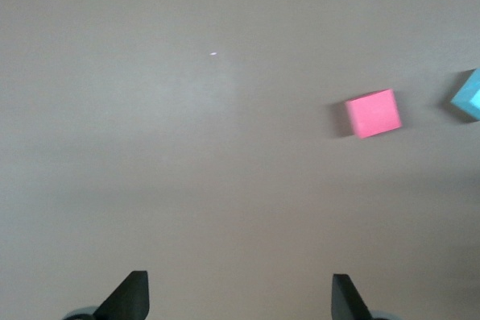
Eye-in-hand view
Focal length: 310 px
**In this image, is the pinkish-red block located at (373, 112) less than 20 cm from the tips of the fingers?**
no

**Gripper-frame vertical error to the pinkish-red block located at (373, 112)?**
12.4 cm up

